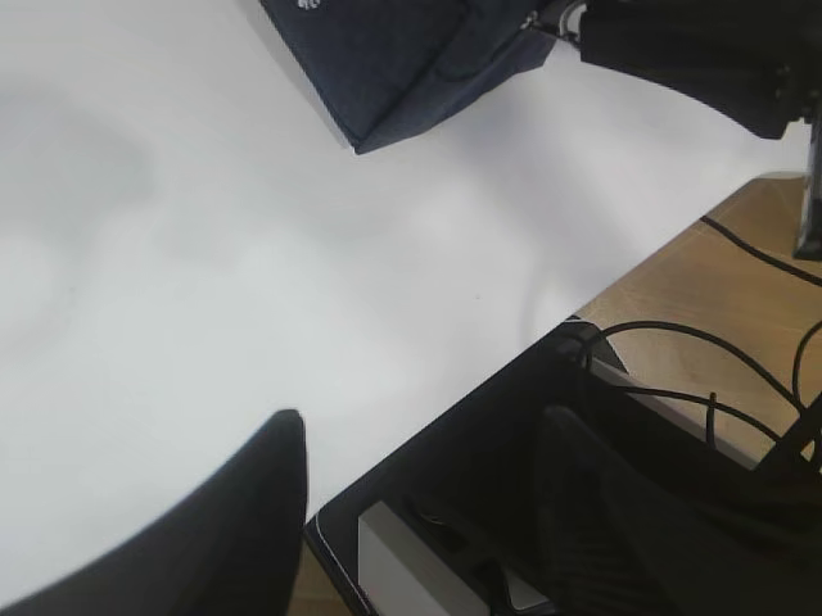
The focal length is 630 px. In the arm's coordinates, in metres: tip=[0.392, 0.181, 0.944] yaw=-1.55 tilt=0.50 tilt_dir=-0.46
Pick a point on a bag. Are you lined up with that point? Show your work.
Bag: pixel (392, 67)
Where the gripper would land: (323, 389)
Offset right in the image ≈ 0.022 m
Offset up in the image ≈ 0.140 m
Image right, in the arm's axes = (cos(yaw), sin(yaw)) = (cos(-1.55), sin(-1.55)) = (0.021, -1.000)
Image up, in the arm's axes = (-sin(yaw), cos(yaw)) = (1.000, 0.021)
Move = offset right · image right + offset up · image up = 0.022 · (0.021, -1.000) + 0.140 · (1.000, 0.021) = (0.140, -0.019) m
Goal = tip + move = (0.392, 0.181) + (0.140, -0.019) = (0.532, 0.162) m
Distance to move = √(0.140² + (-0.019)²) = 0.141 m
Lined up (within 0.02 m)? 0.141 ≥ 0.02, so no
